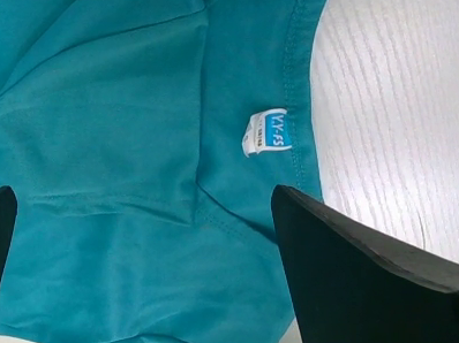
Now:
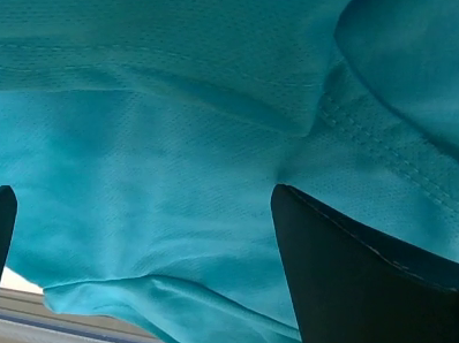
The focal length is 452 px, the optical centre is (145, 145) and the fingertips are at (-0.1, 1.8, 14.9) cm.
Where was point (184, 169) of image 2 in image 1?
[150, 254]
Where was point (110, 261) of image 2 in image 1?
[114, 325]
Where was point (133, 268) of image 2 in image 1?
[128, 329]
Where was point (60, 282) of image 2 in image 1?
out of view
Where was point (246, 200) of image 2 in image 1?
[184, 270]
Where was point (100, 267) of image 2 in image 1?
[108, 331]
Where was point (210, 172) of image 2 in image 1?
[163, 253]
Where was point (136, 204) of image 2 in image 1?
[127, 279]
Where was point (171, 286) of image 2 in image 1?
[153, 340]
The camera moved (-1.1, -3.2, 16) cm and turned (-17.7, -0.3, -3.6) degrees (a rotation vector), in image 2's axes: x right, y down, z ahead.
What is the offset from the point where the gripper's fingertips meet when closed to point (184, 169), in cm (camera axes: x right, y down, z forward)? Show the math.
Match in image 1: (150, 254)
Lens distortion: small
Corrected for the turn = (150, 254) rotated by (17.7, 0.3, 3.6) degrees = (150, 113)
Shift in y = 113 − 169 = -56 px
Pixels from centre = 113 − 145 = -32 px
Depth = (focal length × move down − pixels from centre × move ahead) ÷ shift = (452 × (-3.2) − (-32) × 16) ÷ (-56) = (-1446.4 − (-512)) ÷ (-56) = -934.4 ÷ (-56) = 16.7 cm
Right of the camera = (x − centre x) × depth ÷ focal length = (184 − 145) × 16.7 ÷ 452 = 1.4 cm
Down from the camera = (y − centre y) × depth ÷ focal length = (169 − 145) × 16.7 ÷ 452 = 0.9 cm
Offset = (right, down, depth) − fingertips = (1.4, 0.9, 16.7) − (-0.1, 1.8, 14.9) = (1.5, -0.9, 1.8) cm
If I closed now, would that point be between the fingertips? no
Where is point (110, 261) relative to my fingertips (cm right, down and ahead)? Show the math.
Match in image 1: (114, 325)
Lens distortion: small
Corrected for the turn = (114, 325) rotated by (17.7, 0.3, 3.6) degrees = (112, 175)
Shift in y = 175 − 261 = -86 px
Pixels from centre = 175 − 145 = 30 px
Depth = (focal length × move down − pixels from centre × move ahead) ÷ shift = (452 × (-3.2) − 30 × 16) ÷ (-86) = (-1446.4 − 480) ÷ (-86) = -1926.4 ÷ (-86) = 22.4 cm
Right of the camera = (x − centre x) × depth ÷ focal length = (110 − 145) × 22.4 ÷ 452 = -1.7 cm
Down from the camera = (y − centre y) × depth ÷ focal length = (261 − 145) × 22.4 ÷ 452 = 5.7 cm
Offset = (right, down, depth) − fingertips = (-1.7, 5.7, 22.4) − (-0.1, 1.8, 14.9) = (-1.6, 3.9, 7.5) cm
If I closed now, would that point be between the fingertips? no
